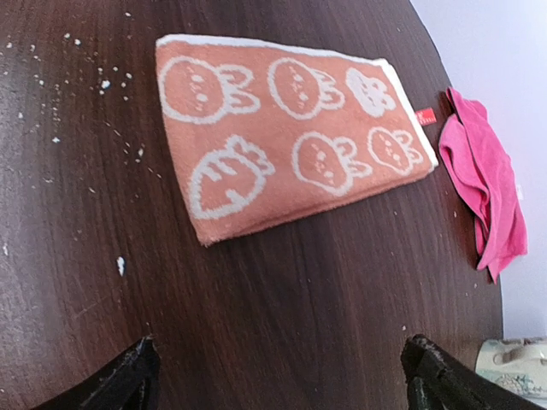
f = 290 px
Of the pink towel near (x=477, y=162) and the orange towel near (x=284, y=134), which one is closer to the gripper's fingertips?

The orange towel.

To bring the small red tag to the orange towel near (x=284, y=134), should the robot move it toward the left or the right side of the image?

Left.

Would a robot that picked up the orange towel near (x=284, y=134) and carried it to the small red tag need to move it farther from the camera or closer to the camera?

Farther.

